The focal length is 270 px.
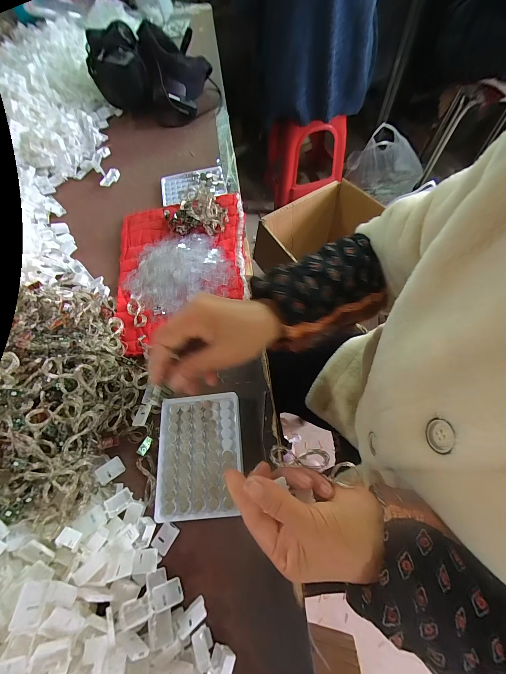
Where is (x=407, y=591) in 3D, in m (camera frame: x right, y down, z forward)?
(0.101, 0.166, 0.174)

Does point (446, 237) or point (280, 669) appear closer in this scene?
point (446, 237)

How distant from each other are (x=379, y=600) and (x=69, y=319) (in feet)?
1.425

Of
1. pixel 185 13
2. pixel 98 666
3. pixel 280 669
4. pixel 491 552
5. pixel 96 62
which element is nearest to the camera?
pixel 491 552

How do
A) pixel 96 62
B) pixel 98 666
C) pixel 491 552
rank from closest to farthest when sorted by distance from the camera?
1. pixel 491 552
2. pixel 98 666
3. pixel 96 62

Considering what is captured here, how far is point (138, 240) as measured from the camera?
19.16 inches

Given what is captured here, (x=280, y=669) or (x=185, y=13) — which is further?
(x=185, y=13)

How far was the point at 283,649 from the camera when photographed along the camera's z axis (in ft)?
0.804

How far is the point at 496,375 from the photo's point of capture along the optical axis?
0.159m

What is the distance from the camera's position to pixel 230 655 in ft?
0.783

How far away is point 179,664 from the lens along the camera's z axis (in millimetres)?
234

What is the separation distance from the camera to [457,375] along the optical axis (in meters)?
0.180

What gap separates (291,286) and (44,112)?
0.811 m

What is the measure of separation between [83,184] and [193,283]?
1.339ft

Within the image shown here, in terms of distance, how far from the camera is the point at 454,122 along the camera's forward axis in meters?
1.267

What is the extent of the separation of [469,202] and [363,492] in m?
0.236

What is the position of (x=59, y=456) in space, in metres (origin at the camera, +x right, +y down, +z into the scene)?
(-0.203, 0.125, 0.278)

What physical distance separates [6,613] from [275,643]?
0.231 m

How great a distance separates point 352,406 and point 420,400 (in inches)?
9.13

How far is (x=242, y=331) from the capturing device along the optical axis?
9.59 inches

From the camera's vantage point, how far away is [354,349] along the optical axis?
46.2 cm

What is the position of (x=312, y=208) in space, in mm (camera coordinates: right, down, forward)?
(201, -432, 898)

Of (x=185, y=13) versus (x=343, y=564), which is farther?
(x=185, y=13)
